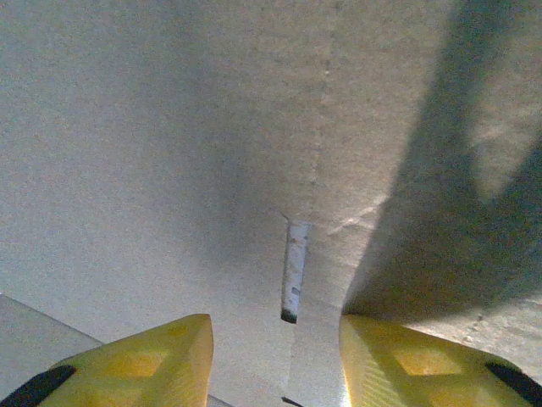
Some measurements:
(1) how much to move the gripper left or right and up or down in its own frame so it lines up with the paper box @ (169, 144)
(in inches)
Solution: left: 1.1, then up: 1.9
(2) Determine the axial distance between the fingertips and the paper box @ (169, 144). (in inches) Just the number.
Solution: 0.6
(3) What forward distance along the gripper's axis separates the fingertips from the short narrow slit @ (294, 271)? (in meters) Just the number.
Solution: 0.006
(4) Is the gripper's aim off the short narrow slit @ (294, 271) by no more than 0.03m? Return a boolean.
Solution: True
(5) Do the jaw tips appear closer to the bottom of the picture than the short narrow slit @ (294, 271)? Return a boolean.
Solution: True
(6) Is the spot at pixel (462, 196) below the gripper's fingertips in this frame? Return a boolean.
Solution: False
